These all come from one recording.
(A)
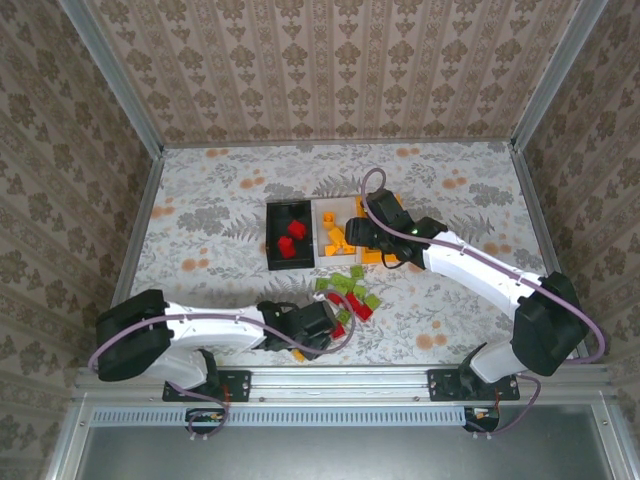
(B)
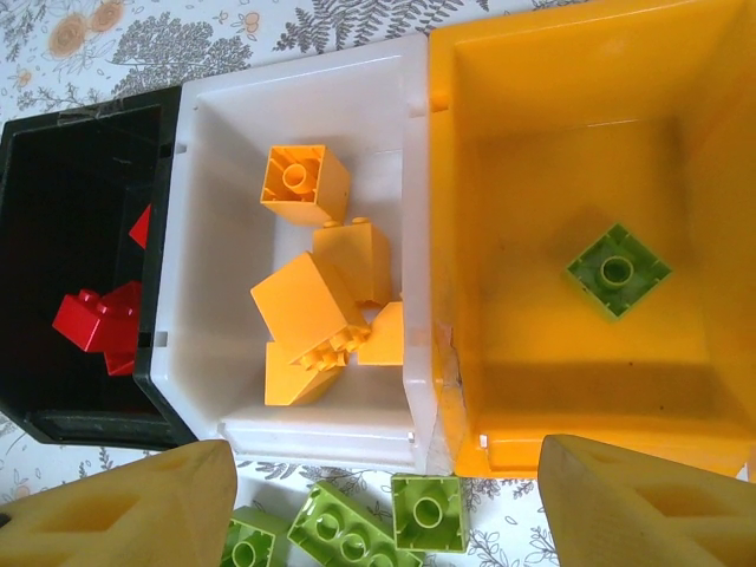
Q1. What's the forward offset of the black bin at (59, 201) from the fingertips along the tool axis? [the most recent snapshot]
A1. About 202 mm.

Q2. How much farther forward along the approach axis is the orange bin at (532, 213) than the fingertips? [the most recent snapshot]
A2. About 156 mm.

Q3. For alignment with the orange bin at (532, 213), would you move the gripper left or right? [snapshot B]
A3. Right.

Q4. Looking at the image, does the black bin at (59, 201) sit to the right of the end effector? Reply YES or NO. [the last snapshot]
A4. NO.

